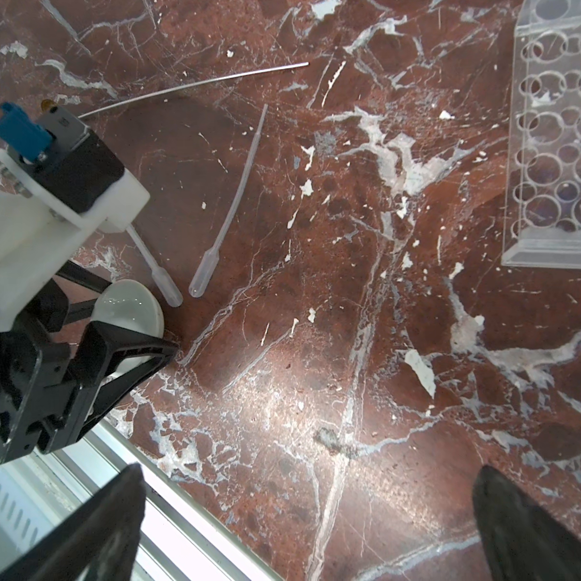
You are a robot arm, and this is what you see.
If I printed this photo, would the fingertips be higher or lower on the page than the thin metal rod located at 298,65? Lower
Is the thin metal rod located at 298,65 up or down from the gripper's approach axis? Up
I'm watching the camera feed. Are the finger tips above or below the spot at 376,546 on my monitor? Above
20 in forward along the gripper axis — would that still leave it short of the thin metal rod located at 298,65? No
